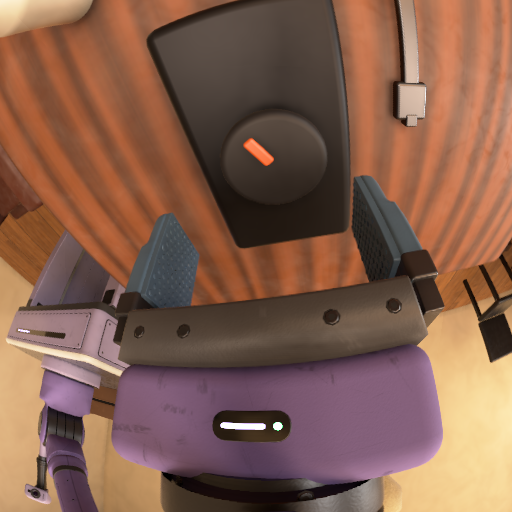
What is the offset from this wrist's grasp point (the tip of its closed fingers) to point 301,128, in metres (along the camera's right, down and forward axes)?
(0.016, -0.041, -0.026)

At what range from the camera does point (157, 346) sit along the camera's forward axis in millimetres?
67

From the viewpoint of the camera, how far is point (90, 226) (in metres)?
0.30

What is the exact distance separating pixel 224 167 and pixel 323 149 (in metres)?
0.05

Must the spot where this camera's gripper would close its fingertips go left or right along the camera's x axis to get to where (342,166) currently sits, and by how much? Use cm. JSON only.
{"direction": "right", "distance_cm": 5.0}

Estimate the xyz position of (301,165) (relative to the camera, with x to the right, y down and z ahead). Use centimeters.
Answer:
(2.4, -4.8, 12.0)

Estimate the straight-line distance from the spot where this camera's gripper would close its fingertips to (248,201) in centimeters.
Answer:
4.3

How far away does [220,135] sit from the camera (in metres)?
0.13

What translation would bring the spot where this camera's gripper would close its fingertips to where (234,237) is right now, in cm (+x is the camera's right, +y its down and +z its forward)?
(-2.3, 0.5, 6.7)

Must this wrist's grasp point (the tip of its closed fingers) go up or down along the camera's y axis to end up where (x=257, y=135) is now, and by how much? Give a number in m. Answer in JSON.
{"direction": "up", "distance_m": 0.039}

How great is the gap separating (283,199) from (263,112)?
0.05 metres

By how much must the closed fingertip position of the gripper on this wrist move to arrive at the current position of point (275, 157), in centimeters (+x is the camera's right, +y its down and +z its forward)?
(0.4, -3.1, -1.3)

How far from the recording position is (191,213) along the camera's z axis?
0.29 m

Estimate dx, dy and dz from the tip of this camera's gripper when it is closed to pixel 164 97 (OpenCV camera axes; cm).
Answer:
(-8.9, -12.5, 4.9)

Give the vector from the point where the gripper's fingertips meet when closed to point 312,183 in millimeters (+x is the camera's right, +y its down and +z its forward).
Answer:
(26, -21, -1)

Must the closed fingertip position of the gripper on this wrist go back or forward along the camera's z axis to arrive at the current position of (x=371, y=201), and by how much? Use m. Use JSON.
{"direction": "back", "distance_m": 0.037}

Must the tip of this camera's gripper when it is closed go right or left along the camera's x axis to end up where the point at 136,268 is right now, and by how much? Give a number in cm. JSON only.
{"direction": "left", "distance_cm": 6.0}

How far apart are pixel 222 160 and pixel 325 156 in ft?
0.18

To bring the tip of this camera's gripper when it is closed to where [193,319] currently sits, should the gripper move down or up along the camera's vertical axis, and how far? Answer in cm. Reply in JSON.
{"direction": "down", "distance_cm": 3.9}

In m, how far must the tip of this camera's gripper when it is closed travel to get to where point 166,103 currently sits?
0.16
